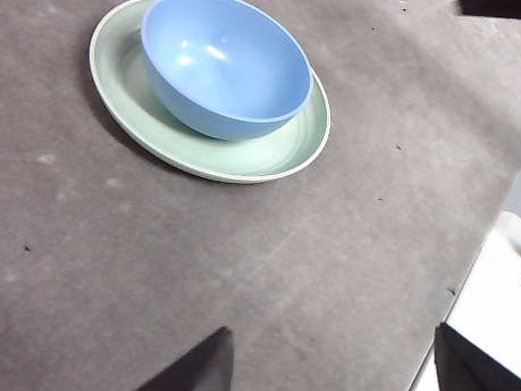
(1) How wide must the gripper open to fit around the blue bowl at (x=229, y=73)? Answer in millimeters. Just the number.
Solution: 134
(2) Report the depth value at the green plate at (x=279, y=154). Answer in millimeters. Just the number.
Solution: 452
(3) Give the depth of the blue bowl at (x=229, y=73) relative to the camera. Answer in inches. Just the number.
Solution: 18.5
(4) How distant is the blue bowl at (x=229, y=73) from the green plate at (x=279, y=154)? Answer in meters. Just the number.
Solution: 0.090
